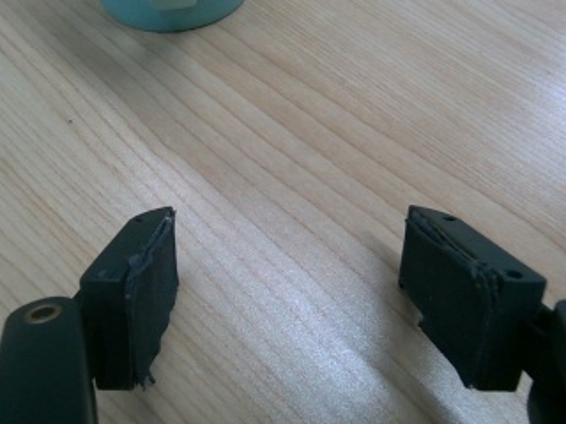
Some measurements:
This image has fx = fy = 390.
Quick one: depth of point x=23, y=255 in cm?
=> 10.8 cm
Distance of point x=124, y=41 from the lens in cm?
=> 15.7 cm
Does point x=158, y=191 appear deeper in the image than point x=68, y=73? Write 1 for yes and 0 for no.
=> 0
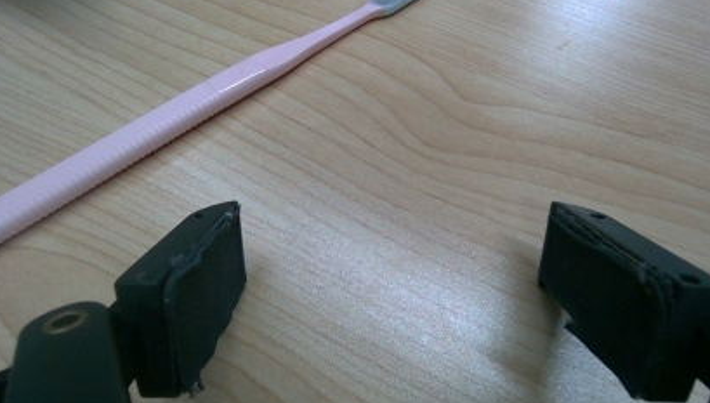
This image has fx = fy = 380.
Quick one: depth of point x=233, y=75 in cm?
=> 13.3 cm
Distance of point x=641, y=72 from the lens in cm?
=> 13.9 cm
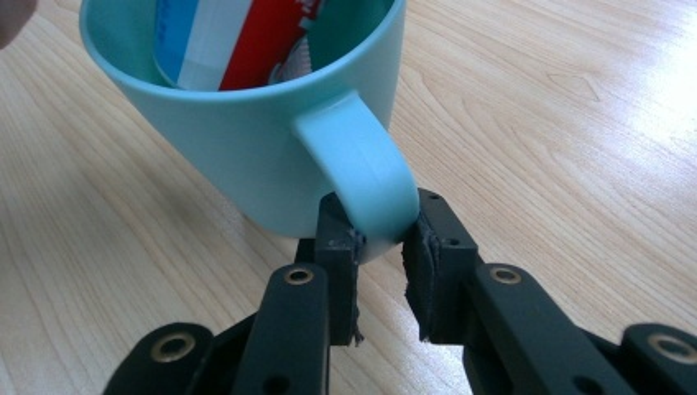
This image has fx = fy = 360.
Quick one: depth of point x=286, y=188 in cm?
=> 9.6 cm
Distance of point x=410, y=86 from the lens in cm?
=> 21.3 cm
